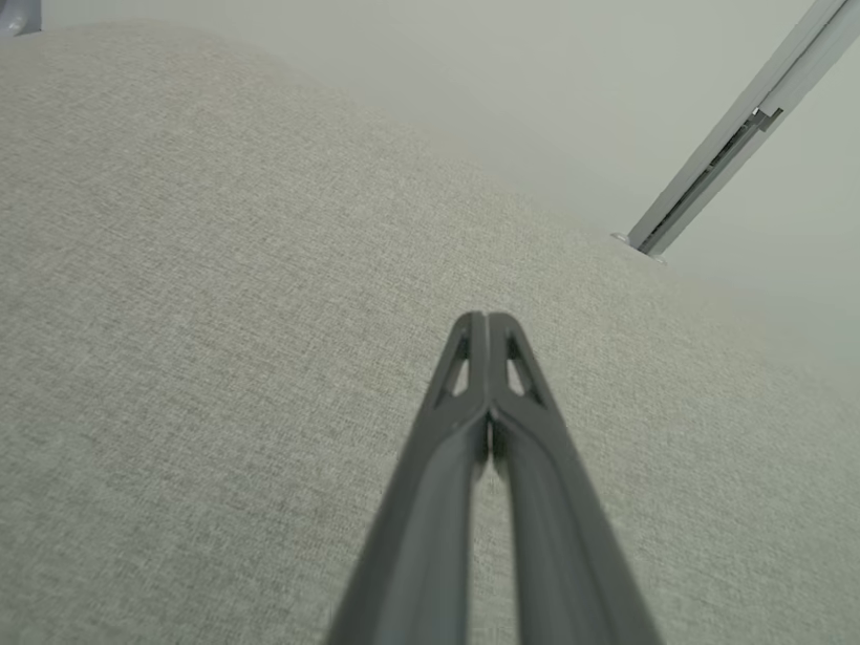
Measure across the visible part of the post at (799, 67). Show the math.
Physical size: about 7.0 cm
Endpoints: (777, 48), (817, 82)
Apparent size = sqrt((817 - 777)^2 + (82 - 48)^2) = 52 px
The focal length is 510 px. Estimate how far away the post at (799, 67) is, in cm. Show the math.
Depth = focal length * physical size / apparent size = 510 * 7.0 / 52 = 68.7 cm
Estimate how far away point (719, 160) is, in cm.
74.4
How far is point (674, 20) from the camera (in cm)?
64.8
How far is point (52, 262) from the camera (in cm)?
18.2
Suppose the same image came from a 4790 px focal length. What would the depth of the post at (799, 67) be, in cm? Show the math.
Depth = focal length * physical size / apparent size = 4790 * 7.0 / 52 = 644.8 cm
